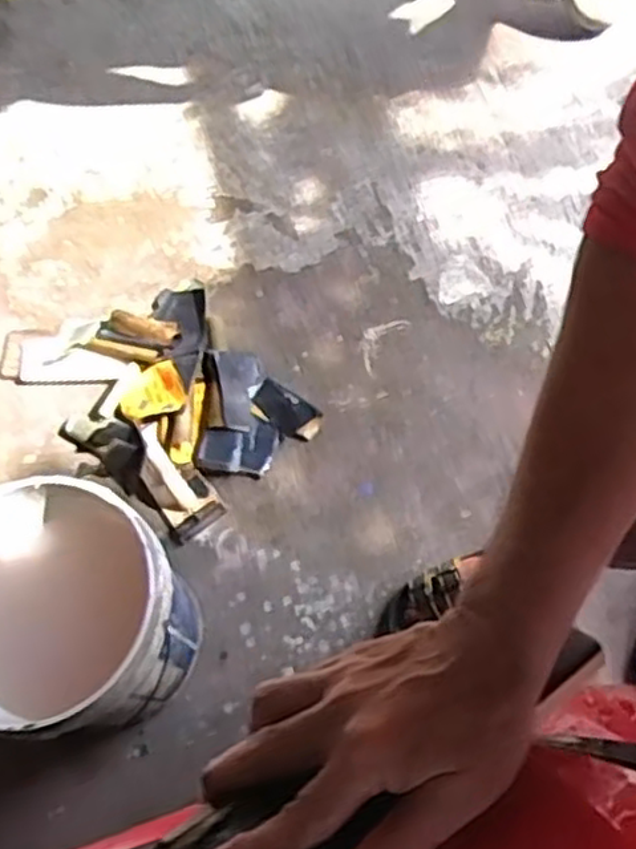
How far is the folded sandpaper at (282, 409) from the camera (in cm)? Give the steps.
Opposite edges: (255, 391), (318, 433)
Actual size ≈ 12.5 cm
Apparent size = √((318 − 255)² + (433 − 391)²) = 76 px
Focal length ≈ 860 px
Depth = focal length × actual size ÷ apparent size = 860 × 12.5 ÷ 76 = 141.4 cm
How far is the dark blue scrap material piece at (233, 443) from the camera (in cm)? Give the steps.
Opposite edges: (199, 445), (280, 445)
Actual size ≈ 13.3 cm
Apparent size = 280 − 199 = 81 px
Depth = focal length × actual size ÷ apparent size = 860 × 13.3 ÷ 81 = 141.2 cm
